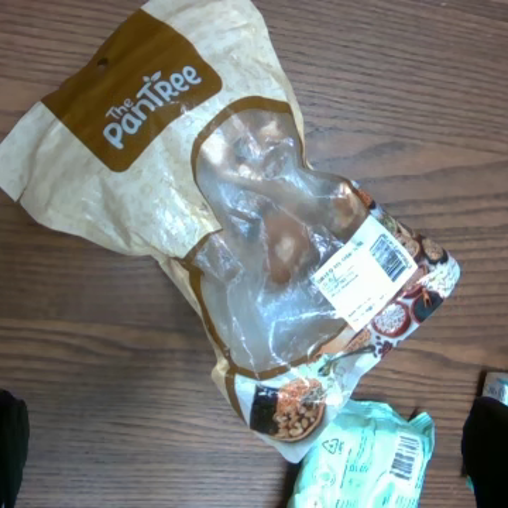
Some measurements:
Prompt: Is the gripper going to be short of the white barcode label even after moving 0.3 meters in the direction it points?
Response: no

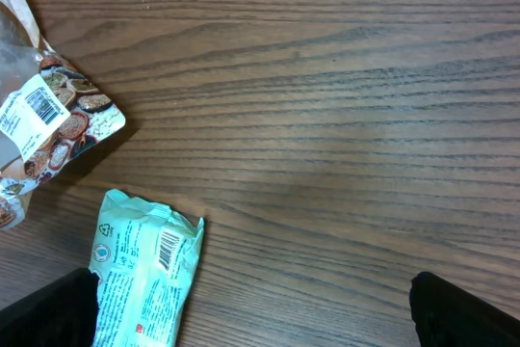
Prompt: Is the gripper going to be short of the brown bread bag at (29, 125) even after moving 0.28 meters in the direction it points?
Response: no

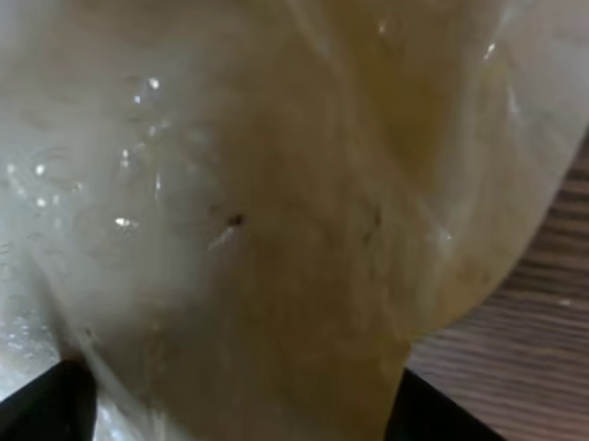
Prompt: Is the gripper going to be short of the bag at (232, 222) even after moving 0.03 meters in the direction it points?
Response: no

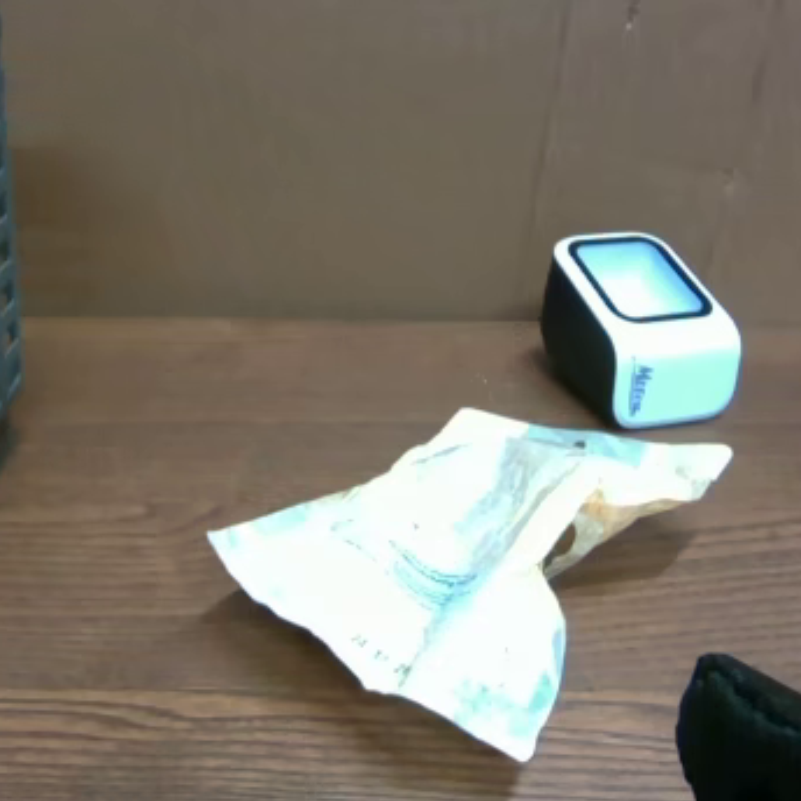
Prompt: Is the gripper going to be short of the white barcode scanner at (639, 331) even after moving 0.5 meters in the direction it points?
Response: no

